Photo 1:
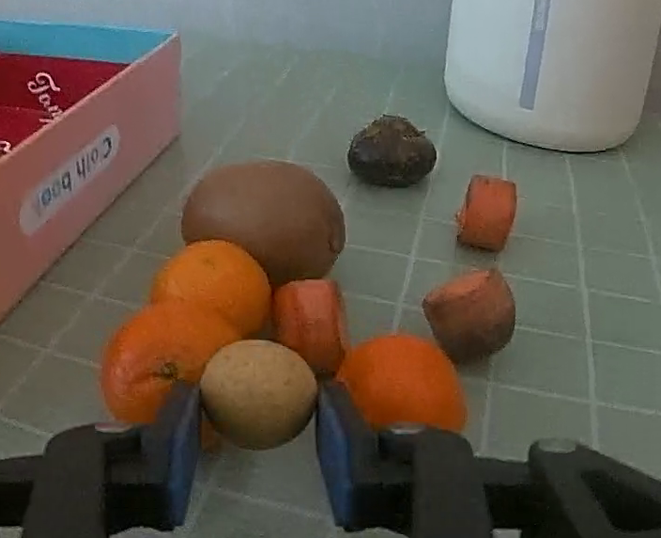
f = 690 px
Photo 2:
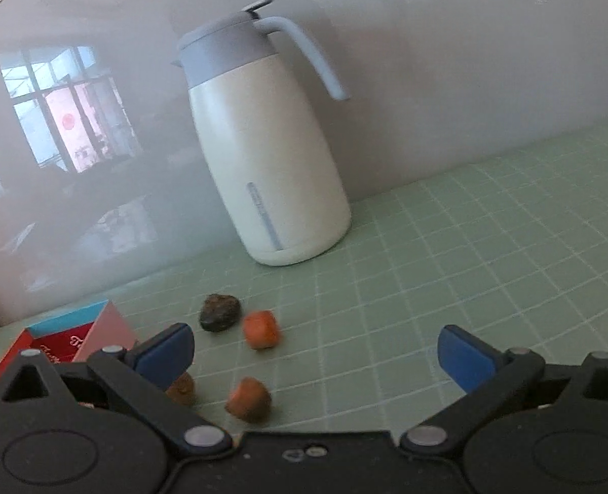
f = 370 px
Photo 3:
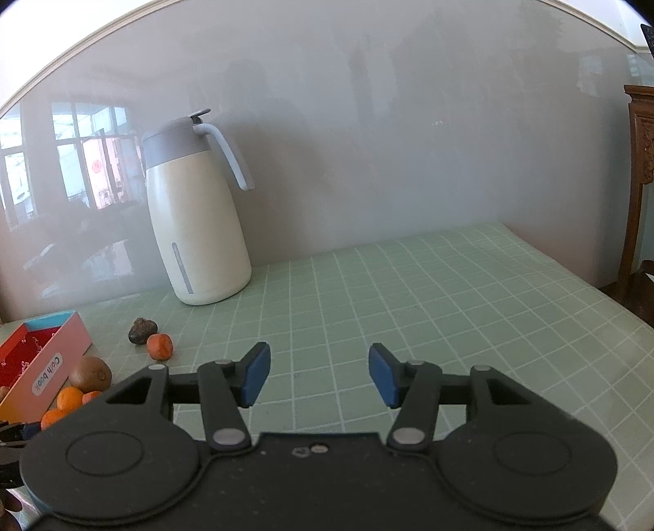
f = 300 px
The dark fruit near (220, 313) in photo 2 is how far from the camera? 34.3cm.
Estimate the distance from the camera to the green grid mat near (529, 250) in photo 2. 28.2cm.
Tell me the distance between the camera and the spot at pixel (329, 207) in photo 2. 39.8cm.
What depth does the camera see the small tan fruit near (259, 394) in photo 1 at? 12.8cm.
